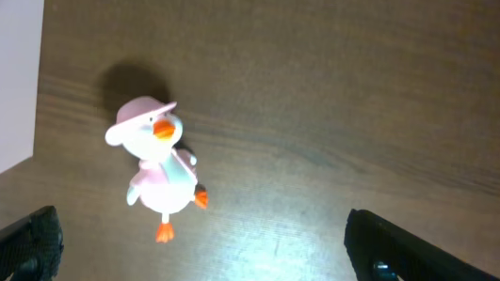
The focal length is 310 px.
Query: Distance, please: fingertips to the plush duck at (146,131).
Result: 6.4 inches
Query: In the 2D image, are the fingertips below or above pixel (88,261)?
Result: above
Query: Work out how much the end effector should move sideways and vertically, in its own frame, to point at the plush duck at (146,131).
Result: left 2.0 inches, down 1.8 inches
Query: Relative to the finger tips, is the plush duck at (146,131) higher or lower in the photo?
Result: higher
